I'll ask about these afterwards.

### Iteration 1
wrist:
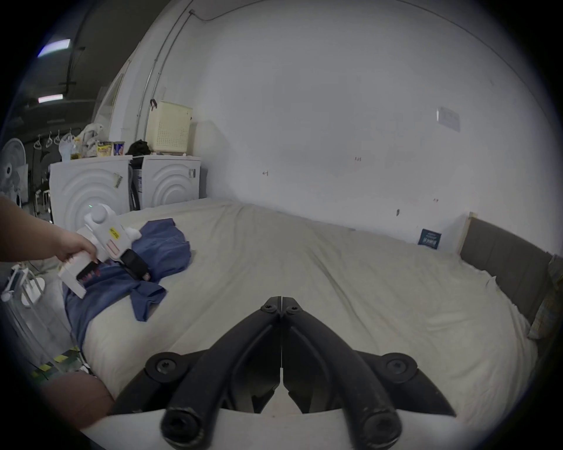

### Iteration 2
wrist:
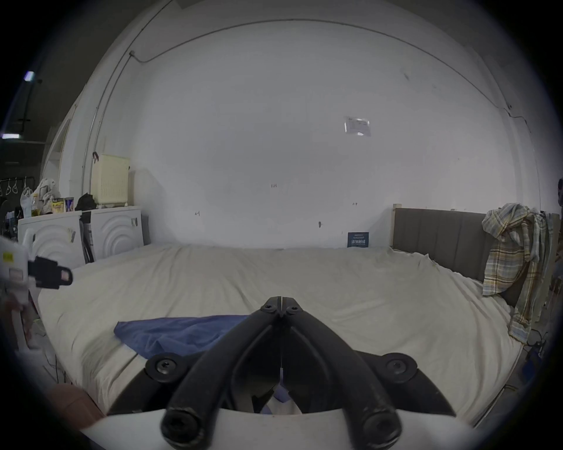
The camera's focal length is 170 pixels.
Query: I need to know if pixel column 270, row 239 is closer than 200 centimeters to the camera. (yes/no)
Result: yes
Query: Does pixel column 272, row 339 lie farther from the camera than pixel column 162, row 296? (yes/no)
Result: no
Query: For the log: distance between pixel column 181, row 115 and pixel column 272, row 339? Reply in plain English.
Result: The vector from pixel column 181, row 115 to pixel column 272, row 339 has a length of 181.1 centimeters.
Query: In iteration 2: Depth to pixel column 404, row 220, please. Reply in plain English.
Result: From the lens, pixel column 404, row 220 is about 92.3 centimeters away.
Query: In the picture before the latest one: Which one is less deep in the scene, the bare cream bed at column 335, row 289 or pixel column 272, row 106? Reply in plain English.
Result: Comparing the bare cream bed at column 335, row 289 with pixel column 272, row 106, the nearer to the camera is the bare cream bed at column 335, row 289.
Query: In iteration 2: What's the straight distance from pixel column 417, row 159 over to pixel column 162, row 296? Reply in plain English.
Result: As the crow flies, pixel column 417, row 159 to pixel column 162, row 296 is 192.5 centimeters.
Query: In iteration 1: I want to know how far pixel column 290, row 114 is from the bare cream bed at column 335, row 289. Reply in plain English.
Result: distance from pixel column 290, row 114 to the bare cream bed at column 335, row 289 is roughly 116.0 centimeters
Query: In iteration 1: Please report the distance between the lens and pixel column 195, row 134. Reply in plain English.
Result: Pixel column 195, row 134 lies at roughly 138.9 centimeters from the camera.
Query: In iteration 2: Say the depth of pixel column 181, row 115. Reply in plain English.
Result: The picture puts pixel column 181, row 115 at a depth of 116.6 centimeters.
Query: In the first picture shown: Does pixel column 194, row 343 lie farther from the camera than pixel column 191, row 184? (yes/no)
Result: no
